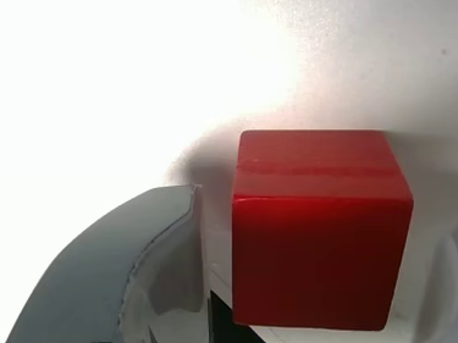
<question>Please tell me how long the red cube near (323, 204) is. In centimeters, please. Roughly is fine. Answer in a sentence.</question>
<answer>The actual length of the red cube near (323, 204) is close to 5 cm.</answer>
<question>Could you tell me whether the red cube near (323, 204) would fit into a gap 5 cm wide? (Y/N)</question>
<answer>Y.</answer>
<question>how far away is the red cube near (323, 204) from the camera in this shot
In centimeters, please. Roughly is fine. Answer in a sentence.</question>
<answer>In this image, the depth of the red cube near (323, 204) is roughly 10 cm.</answer>
